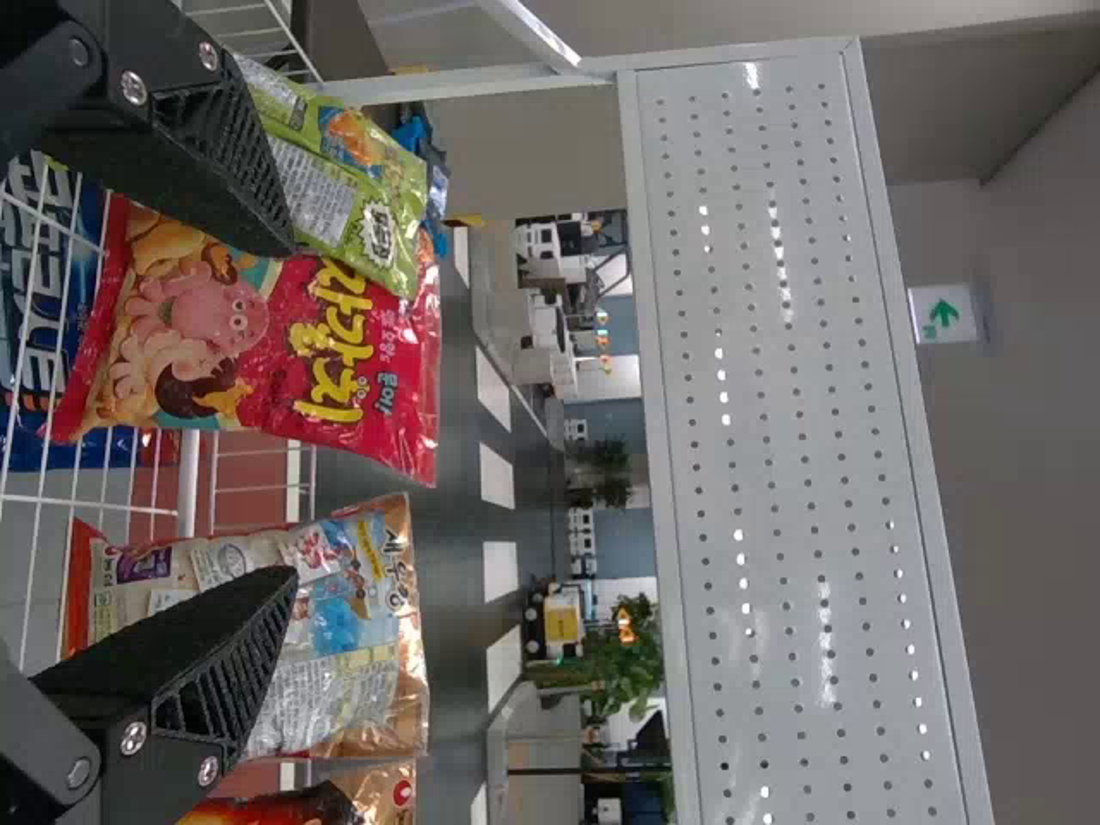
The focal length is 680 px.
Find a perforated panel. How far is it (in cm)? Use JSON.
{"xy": [791, 430], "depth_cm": 46.8}
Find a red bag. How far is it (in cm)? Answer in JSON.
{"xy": [260, 336], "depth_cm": 41.8}
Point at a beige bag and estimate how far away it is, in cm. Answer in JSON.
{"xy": [351, 604], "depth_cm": 42.1}
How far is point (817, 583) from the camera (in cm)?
44.5
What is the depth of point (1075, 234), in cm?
196.6
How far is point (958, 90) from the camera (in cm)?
192.7
